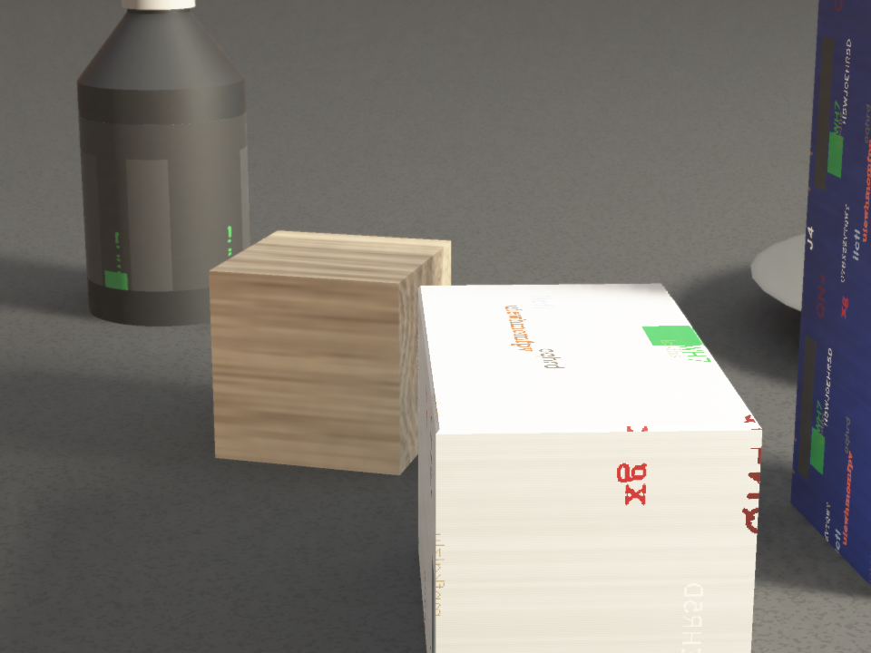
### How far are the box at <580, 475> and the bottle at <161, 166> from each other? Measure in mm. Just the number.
389

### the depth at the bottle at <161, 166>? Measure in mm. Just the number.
713

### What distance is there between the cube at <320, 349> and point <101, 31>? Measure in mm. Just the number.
1412

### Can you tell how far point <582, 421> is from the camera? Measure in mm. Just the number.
366

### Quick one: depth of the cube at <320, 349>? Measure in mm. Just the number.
555

